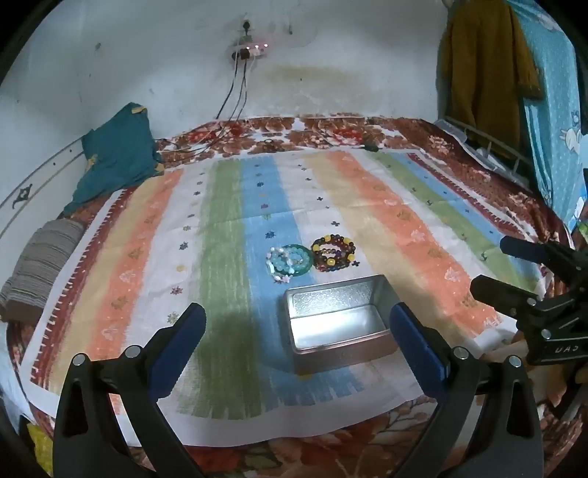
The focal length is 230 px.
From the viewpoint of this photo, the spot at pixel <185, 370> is 243 millimetres away.
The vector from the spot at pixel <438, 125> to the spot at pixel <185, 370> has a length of 1584 millimetres.
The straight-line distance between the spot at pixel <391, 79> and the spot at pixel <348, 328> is 1302 millimetres.
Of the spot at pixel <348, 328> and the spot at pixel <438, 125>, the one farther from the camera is the spot at pixel <438, 125>.
